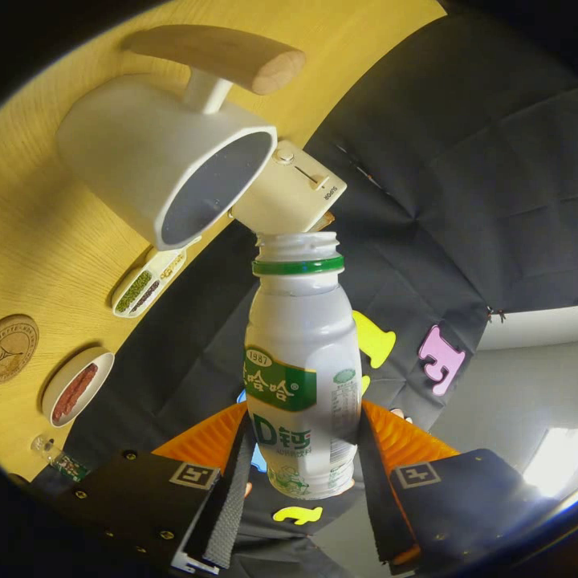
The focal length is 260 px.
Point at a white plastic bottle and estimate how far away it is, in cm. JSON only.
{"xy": [301, 356], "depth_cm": 9.9}
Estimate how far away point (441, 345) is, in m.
1.277
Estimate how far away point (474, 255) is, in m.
1.232
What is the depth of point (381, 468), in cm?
7.8
